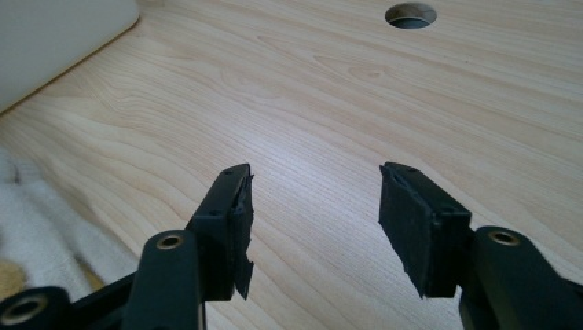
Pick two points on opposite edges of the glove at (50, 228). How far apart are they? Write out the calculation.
Actual size ≈ 4.4 cm
Edge pixels: (18, 264), (69, 207)
Size in pixels = √((69 - 18)² + (264 - 207)²) = 76 px
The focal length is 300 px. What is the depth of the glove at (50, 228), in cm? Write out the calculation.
Depth = focal length × actual size / size in pixels = 300 × 4.4 / 76 = 17.4 cm
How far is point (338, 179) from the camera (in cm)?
20.7
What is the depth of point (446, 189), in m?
0.192
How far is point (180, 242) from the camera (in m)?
0.067
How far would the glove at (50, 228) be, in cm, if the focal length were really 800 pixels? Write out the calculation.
Depth = focal length × actual size / size in pixels = 800 × 4.4 / 76 = 46.3 cm
